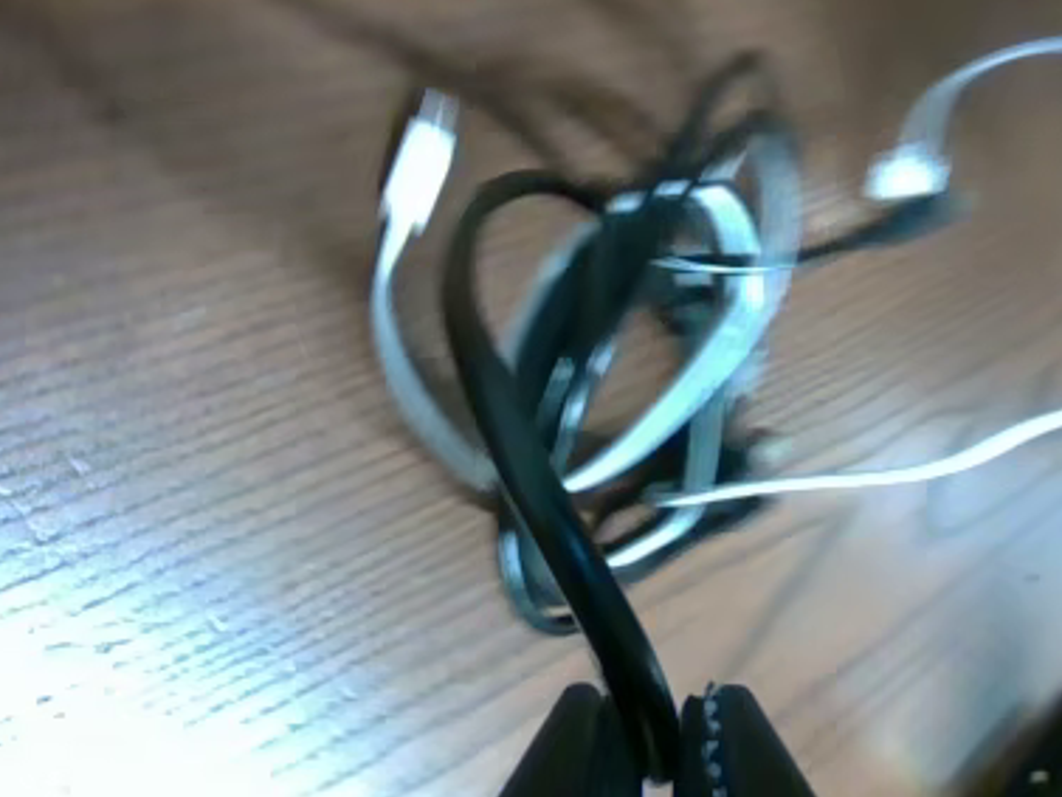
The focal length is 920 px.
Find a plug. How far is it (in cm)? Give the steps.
Position in the image: (426, 142)
Opposite edges: (398, 220), (447, 97)
Size in the image = √((447 − 398)² + (220 − 97)²) = 132 px
True size ≈ 2.9 cm
Distance from the camera = focal length × true size ÷ size in the image = 920 × 2.9 ÷ 132 = 20.2 cm
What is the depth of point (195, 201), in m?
0.17
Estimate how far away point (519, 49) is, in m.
0.21
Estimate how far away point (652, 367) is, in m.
0.25
